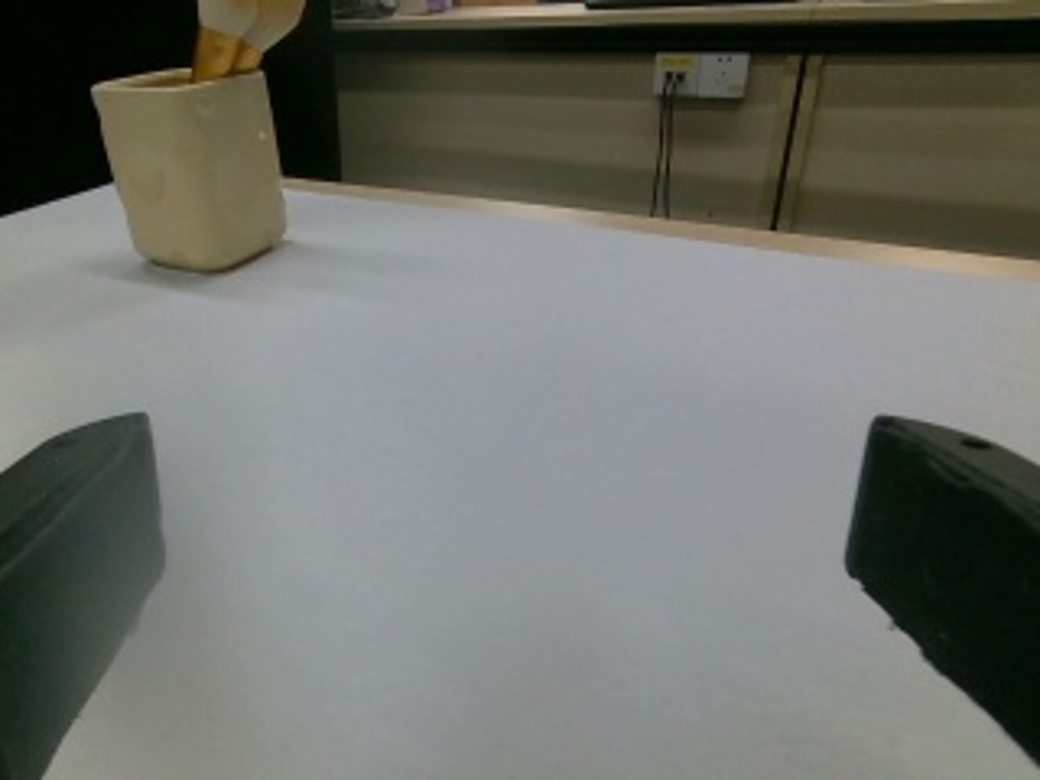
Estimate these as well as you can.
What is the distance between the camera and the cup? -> Approx. 38.7cm.
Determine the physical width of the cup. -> Approx. 9.7cm.
